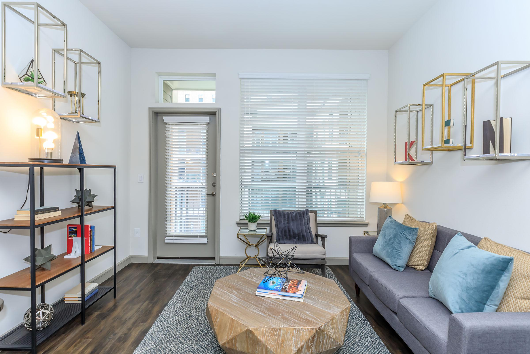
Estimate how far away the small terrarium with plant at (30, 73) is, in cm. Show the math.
Opposite edges: (31, 59), (45, 85)
Actual span: about 23.1 cm
Apparent span = sqrt((45 - 31)^2 + (85 - 59)^2) = 30 px
Focal length: about 260 px
Distance from the camera = focal length * actual span / apparent span = 260 * 23.1 / 30 = 200.2 cm
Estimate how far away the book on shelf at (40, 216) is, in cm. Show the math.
Opposite edges: (14, 218), (61, 214)
Actual span: about 33.8 cm
Apparent span = sqrt((61 - 14)^2 + (218 - 214)^2) = 47 px
Distance from the camera = focal length * actual span / apparent span = 260 * 33.8 / 47 = 187.0 cm
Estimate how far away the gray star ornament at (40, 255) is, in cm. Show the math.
Opposite edges: (24, 258), (50, 269)
Actual span: about 21.4 cm
Apparent span = sqrt((50 - 24)^2 + (269 - 258)^2) = 28 px
Distance from the camera = focal length * actual span / apparent span = 260 * 21.4 / 28 = 198.7 cm
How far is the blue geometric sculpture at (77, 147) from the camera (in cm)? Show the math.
Opposite edges: (77, 131), (76, 163)
Actual span: about 29.8 cm
Apparent span = sqrt((77 - 76)^2 + (163 - 131)^2) = 32 px
Distance from the camera = focal length * actual span / apparent span = 260 * 29.8 / 32 = 242.1 cm
